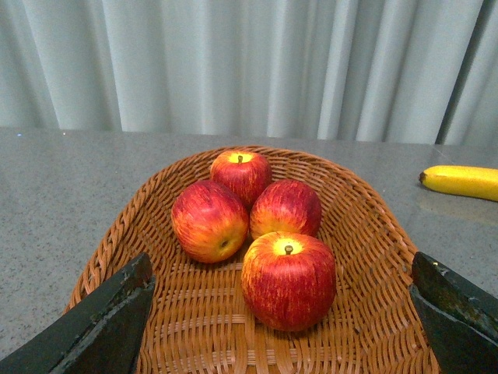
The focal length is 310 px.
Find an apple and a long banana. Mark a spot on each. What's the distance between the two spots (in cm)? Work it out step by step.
Apple: pixel (210, 218), depth ≈ 26.2 cm
Long banana: pixel (455, 179), depth ≈ 42.7 cm
Difference in the image plane ≈ 32.1 cm
Depth difference = 42.7 - 26.2 = 16.5 cm
Straight-line distance = √(difference in the image plane² + depth difference²) = √(32.1² + 16.5²) = 36.1 cm
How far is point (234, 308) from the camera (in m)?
0.251
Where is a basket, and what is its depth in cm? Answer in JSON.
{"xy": [201, 329], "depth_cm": 23.4}
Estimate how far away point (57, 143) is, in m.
0.559
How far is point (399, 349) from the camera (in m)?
0.196
